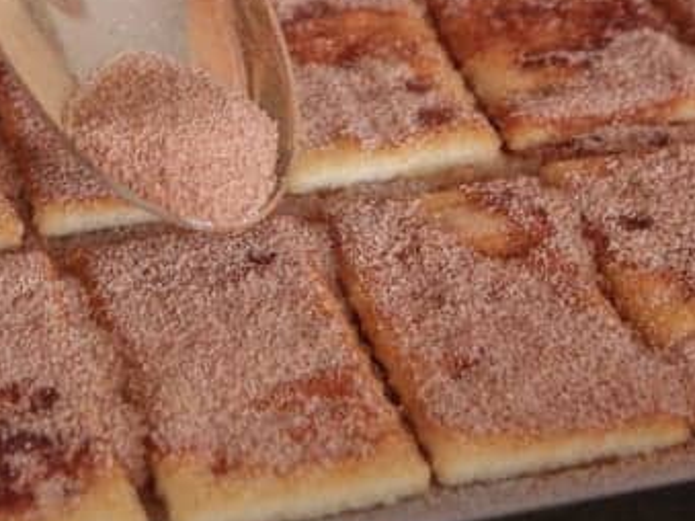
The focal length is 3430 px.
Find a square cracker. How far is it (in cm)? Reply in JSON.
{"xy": [247, 380], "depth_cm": 50.3}
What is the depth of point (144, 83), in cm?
52.4
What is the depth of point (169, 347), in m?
0.51
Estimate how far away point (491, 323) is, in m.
0.51
